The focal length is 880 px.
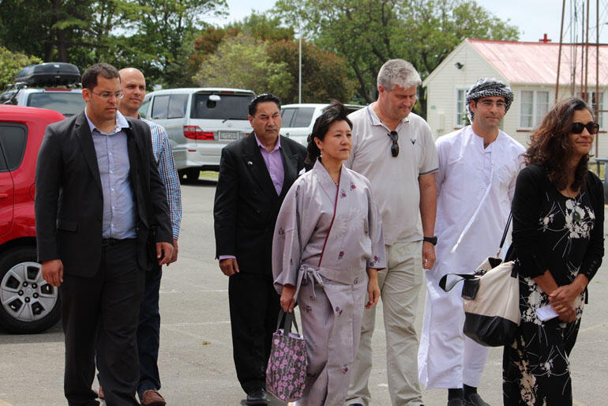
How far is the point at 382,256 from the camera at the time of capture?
5.19 m

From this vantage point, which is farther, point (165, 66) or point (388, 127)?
point (165, 66)

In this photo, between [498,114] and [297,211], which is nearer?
[297,211]

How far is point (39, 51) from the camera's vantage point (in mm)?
57188

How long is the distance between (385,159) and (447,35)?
185 feet

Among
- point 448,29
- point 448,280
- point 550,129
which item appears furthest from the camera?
point 448,29

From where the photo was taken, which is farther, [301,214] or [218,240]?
[218,240]

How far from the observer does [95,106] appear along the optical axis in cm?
510

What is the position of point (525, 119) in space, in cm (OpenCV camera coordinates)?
(1085, -408, 4331)

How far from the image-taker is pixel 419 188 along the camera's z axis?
5875 millimetres

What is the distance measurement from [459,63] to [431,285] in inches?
1588

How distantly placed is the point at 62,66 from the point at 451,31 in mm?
46090

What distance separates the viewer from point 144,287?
565 cm

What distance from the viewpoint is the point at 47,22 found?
54.5 metres

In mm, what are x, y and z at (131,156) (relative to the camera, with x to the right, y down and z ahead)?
(-1009, -270, 5172)

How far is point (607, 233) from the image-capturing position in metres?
15.2

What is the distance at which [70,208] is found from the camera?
16.4 ft

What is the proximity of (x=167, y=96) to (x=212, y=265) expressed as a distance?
10621 mm

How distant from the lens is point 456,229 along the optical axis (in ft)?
19.6

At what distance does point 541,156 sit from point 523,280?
628 mm

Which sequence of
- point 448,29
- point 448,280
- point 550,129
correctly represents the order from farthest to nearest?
point 448,29, point 448,280, point 550,129

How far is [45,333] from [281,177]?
2991 millimetres

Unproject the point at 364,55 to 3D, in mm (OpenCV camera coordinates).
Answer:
(4290, -10459, 62781)
